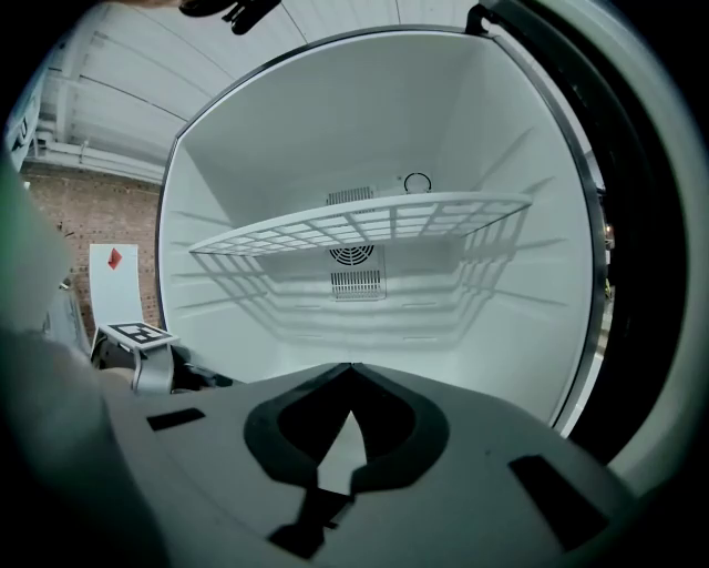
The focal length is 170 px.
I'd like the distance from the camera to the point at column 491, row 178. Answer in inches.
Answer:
4.9 inches
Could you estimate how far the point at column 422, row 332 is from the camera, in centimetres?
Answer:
27.7 centimetres
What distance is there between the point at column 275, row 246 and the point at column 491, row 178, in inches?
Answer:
10.9 inches
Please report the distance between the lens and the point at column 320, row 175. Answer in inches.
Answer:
10.7 inches
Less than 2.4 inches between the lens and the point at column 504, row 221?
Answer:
no
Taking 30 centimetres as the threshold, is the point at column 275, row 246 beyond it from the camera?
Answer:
no
